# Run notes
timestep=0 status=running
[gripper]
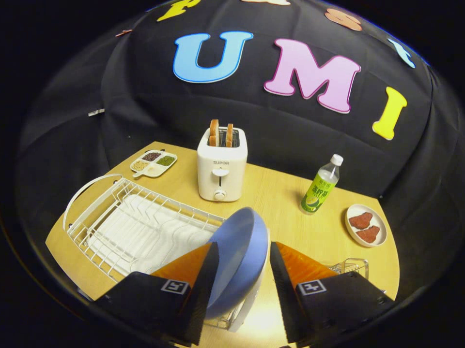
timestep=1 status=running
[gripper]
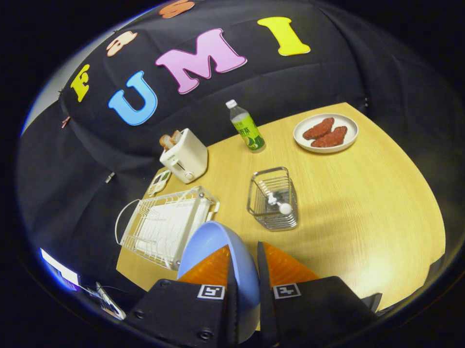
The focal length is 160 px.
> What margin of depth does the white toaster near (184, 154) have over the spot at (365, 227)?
36.1 cm
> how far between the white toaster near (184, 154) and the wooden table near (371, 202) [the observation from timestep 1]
56.5 cm
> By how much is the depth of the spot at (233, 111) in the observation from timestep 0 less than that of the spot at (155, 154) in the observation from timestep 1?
34.6 cm
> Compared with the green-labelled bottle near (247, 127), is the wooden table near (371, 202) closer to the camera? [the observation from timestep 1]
yes
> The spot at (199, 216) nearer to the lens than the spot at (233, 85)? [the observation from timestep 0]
yes
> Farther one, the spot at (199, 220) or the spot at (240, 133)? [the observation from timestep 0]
the spot at (240, 133)
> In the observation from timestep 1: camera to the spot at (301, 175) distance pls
36.7 cm
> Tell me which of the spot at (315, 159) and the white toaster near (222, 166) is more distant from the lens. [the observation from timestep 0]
the spot at (315, 159)
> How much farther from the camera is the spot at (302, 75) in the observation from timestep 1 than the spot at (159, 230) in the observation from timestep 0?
19.4 cm
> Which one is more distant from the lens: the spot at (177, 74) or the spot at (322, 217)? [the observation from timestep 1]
the spot at (177, 74)
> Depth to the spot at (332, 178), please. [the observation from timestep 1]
30.6 cm
